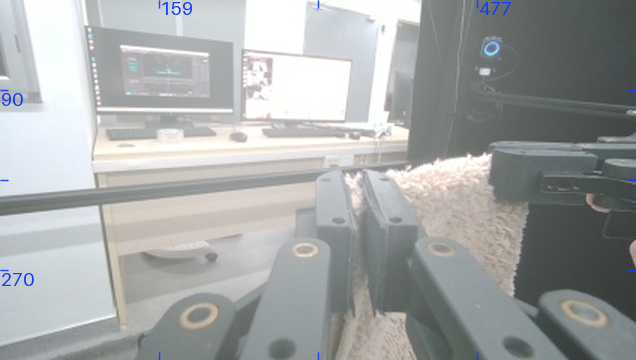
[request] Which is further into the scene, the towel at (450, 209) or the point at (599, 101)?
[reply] The point at (599, 101).
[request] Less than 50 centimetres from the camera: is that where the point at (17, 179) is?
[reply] No.
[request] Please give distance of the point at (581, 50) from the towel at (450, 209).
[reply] 139.0 centimetres.
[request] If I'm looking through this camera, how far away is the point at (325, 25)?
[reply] 480.7 centimetres.
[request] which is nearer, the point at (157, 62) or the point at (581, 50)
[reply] The point at (581, 50).
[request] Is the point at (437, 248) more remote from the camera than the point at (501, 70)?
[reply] No.
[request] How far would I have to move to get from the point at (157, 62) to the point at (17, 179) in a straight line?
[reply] 73.5 centimetres.
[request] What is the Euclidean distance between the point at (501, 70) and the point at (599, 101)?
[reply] 38.4 centimetres.
